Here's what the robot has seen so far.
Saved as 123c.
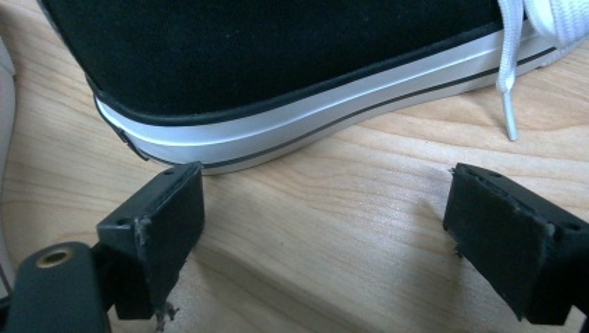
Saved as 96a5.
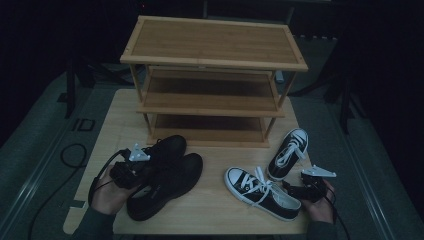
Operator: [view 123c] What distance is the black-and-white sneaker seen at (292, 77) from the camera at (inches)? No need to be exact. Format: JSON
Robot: {"estimate_in": 3}
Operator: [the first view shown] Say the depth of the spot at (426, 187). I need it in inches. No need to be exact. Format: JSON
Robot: {"estimate_in": 4}
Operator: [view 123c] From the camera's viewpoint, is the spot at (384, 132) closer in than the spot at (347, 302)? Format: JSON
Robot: {"estimate": false}
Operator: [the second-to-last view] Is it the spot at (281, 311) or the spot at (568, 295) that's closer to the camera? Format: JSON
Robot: {"estimate": "spot at (568, 295)"}
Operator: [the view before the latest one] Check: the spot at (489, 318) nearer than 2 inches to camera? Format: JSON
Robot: {"estimate": false}
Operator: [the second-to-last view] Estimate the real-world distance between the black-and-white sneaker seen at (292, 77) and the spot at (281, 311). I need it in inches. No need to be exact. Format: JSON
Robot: {"estimate_in": 3}
